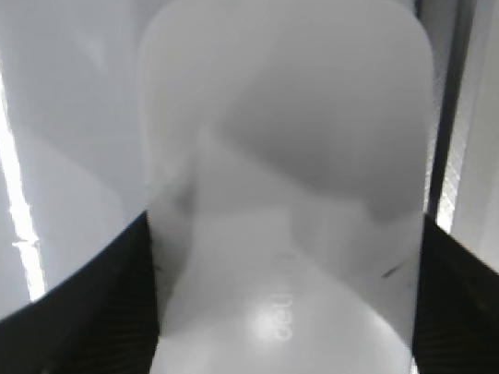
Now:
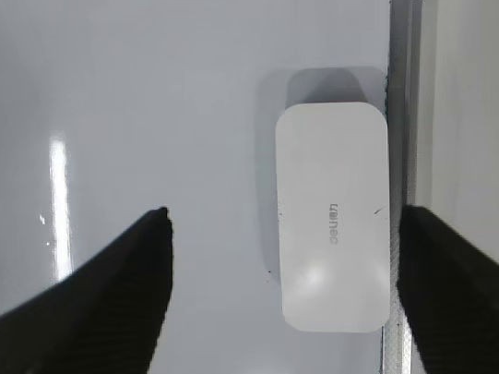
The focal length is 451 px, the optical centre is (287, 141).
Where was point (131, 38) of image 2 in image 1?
out of view
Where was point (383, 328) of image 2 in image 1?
out of view
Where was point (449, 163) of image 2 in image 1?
out of view
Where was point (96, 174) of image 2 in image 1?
out of view
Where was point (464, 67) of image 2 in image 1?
out of view
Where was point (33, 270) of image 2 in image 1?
out of view
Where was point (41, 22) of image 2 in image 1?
out of view
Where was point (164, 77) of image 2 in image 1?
out of view
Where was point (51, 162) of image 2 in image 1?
out of view
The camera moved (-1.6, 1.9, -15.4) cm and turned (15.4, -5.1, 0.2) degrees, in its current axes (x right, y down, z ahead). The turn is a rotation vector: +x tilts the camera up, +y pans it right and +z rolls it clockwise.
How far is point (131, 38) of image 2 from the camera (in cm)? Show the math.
Same point in image 1: out of view, so can't triangulate
Depth by eye: about 27.8 cm
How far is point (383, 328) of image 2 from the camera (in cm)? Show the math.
Same point in image 1: out of view, so can't triangulate
Depth by eye: about 28.5 cm
